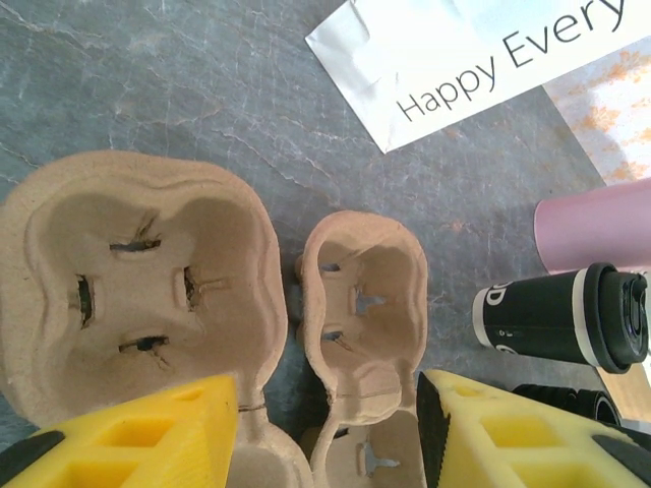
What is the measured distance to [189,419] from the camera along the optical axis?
7.0cm

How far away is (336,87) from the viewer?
1.040 ft

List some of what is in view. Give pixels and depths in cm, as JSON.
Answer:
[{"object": "white paper bag", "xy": [478, 51], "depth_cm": 24.5}]

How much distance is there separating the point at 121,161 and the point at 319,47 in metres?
0.203

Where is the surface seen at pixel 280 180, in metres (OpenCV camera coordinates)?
(-0.027, -0.043, 0.269)

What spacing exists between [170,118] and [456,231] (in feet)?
0.927

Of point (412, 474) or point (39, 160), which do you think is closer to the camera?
point (39, 160)

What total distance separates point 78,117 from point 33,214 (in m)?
0.088

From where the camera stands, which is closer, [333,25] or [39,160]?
[39,160]

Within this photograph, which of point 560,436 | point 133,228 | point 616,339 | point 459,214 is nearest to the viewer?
point 560,436

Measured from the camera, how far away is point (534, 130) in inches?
22.12

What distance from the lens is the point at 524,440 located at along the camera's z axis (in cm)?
6.9

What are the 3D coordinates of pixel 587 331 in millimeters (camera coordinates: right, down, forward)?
(202, 66, 300)

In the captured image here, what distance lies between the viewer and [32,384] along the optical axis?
128 mm

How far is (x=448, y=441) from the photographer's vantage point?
0.231 feet

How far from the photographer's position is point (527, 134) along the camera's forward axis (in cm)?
54.4

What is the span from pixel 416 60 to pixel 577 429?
257mm

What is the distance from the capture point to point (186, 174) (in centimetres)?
16.5
